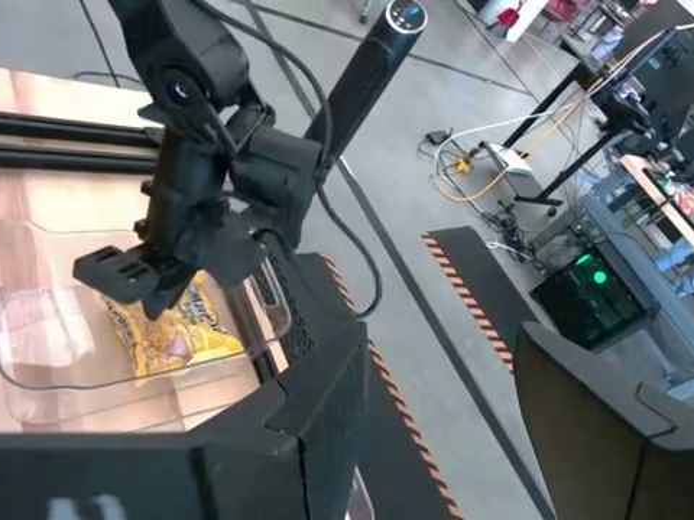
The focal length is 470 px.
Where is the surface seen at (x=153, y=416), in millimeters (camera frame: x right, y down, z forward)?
(-200, 164, 511)

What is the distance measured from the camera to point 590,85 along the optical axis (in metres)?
2.47

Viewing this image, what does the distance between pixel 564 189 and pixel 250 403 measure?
3.84 m

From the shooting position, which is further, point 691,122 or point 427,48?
point 427,48

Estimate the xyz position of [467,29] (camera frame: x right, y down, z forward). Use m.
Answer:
(1.421, -2.709, 5.329)

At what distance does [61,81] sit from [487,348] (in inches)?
79.38

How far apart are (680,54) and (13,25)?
3043 millimetres

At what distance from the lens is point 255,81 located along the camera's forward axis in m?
2.51

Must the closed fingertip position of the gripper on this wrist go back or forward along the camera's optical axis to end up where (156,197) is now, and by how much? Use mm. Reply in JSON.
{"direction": "forward", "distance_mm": 315}

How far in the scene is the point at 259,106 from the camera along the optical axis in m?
0.42

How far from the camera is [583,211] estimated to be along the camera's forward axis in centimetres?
276.8

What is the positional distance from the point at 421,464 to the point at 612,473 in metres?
1.77

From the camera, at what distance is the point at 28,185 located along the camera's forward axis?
0.60 meters

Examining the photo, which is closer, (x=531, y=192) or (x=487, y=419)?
(x=487, y=419)

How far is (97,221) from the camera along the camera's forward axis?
613 millimetres

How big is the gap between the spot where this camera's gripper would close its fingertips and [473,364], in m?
2.16

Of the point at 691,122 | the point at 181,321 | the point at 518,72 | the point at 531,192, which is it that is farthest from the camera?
the point at 518,72

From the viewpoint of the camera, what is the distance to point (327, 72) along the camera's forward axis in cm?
293.2

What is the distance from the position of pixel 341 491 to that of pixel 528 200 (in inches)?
137.12

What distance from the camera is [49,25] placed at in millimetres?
2070

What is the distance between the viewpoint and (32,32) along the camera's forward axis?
1998mm

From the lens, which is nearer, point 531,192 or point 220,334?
point 220,334

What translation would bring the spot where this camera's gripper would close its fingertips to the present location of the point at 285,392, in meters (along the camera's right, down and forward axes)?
(-0.033, 0.001, -0.036)

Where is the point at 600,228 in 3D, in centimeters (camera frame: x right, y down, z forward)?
(151.3, -18.6, 261.6)

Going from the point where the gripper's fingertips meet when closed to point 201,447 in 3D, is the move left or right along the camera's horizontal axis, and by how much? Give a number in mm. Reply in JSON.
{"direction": "left", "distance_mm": 35}

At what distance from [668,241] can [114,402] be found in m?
2.90

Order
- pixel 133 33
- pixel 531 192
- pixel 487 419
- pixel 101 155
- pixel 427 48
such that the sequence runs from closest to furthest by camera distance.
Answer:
pixel 133 33 < pixel 101 155 < pixel 487 419 < pixel 531 192 < pixel 427 48
